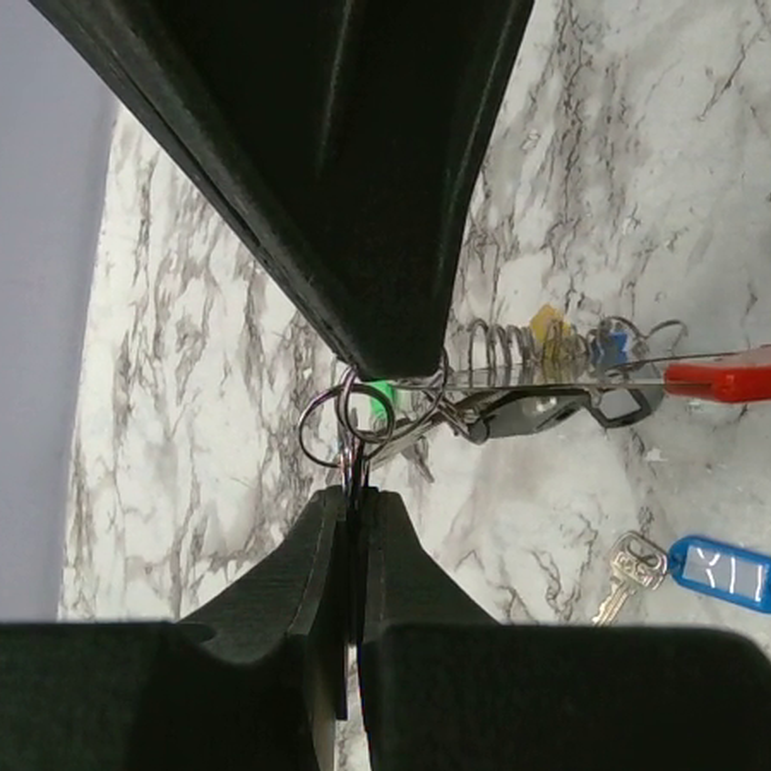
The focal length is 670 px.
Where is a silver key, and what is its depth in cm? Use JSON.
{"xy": [638, 564], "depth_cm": 29.5}
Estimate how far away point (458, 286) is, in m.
0.355
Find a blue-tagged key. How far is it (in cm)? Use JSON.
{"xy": [718, 569], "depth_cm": 27.2}
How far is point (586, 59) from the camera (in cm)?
30.4
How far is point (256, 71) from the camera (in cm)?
8.1
